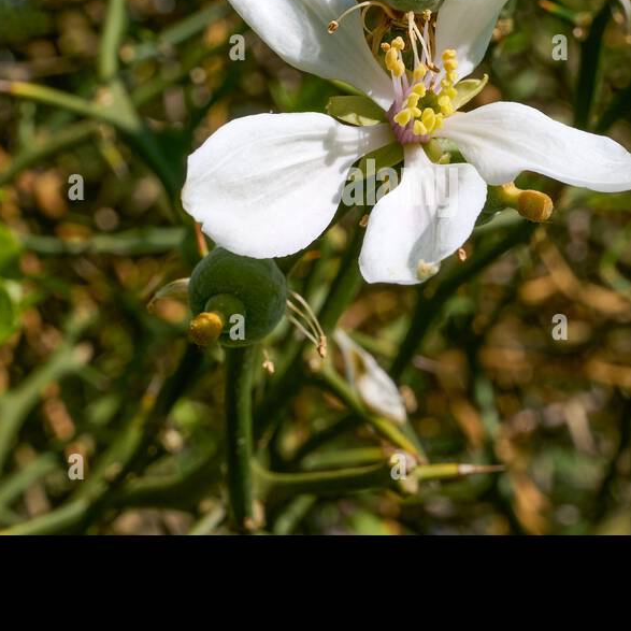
- From the camera, how far is the white flower at (x=417, y=102)?
1. 87 millimetres 2. 295 millimetres 3. 160 millimetres 4. 543 millimetres
- 3
- From the camera, how far is the curved white petal at (x=545, y=149)?
1. 153 millimetres 2. 255 millimetres
- 1
- From the camera, how far is the flower center?
1. 113 millimetres 2. 166 millimetres 3. 76 millimetres 4. 52 millimetres
- 2
- From the camera, how far is the green stem at (x=240, y=434)?
1. 165 millimetres 2. 731 millimetres 3. 347 millimetres
- 1
- From the camera, how far is pixel (x=332, y=53)?
1. 74 millimetres 2. 162 millimetres 3. 15 millimetres 4. 34 millimetres
- 2
- From the camera, how far is pixel (x=357, y=98)?
1. 235 millimetres 2. 162 millimetres
- 2
